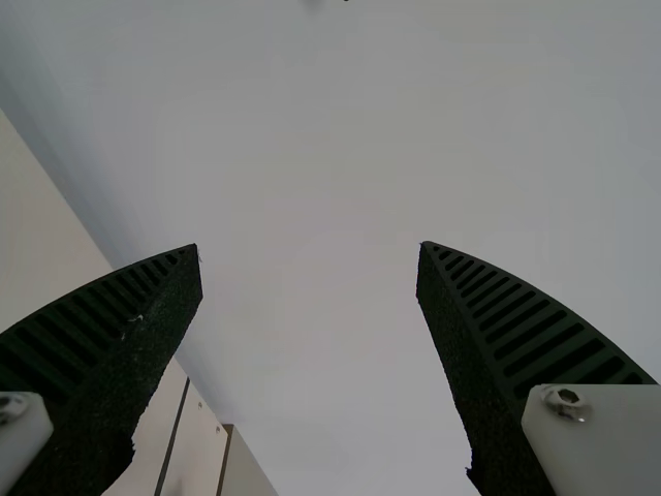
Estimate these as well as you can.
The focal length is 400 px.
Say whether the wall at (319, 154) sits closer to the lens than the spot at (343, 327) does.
Yes.

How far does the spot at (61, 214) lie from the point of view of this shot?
Looks like 49.0 centimeters.

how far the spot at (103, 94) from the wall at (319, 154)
Looks like 25.2 centimeters.

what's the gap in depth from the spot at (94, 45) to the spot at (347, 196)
The gap is 11.5 centimeters.

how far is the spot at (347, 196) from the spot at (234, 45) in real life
They're about 21.9 centimeters apart.

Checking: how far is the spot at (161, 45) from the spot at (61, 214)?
That's roughly 24.3 centimeters.

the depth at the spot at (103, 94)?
About 44.8 centimeters.

